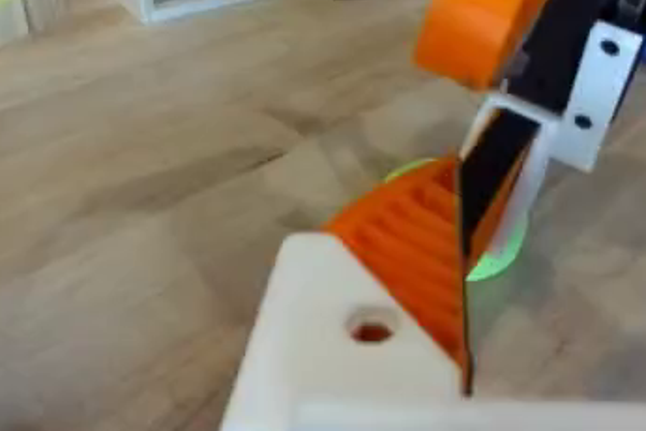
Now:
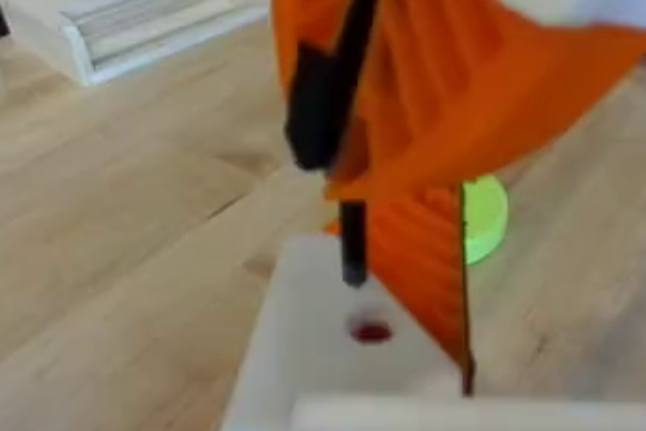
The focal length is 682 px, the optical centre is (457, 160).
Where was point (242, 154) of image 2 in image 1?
[289, 113]
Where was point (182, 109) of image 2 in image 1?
[235, 60]
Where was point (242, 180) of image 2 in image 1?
[287, 137]
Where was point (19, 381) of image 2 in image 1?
[50, 293]
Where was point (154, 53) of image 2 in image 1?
[214, 1]
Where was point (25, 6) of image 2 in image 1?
out of view
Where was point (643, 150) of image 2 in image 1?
out of view
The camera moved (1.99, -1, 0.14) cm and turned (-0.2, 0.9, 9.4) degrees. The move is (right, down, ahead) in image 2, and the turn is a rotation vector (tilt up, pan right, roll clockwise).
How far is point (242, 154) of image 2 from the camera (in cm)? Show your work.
Same point in image 1: (289, 113)
Lens distortion: small
Without the rotation = (289, 113) rotated by (0.2, -0.9, -9.4) degrees = (272, 139)
Shift in x = 272 - 242 = 30 px
Pixels from centre = 272 - 457 = -185 px
Depth = (focal length * move right - pixels from centre * move ahead) / shift = (682 * 1.99 - (-185) * 0.14) / 30 = (1357.18 - (-25.9)) / 30 = 1383.08 / 30 = 46.1 cm
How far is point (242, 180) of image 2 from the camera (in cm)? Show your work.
Same point in image 1: (287, 137)
Lens distortion: small
Without the rotation = (287, 137) rotated by (0.2, -0.9, -9.4) degrees = (274, 164)
Shift in x = 274 - 242 = 32 px
Pixels from centre = 274 - 457 = -183 px
Depth = (focal length * move right - pixels from centre * move ahead) / shift = (682 * 1.99 - (-183) * 0.14) / 32 = (1357.18 - (-25.62)) / 32 = 1382.8 / 32 = 43.2 cm
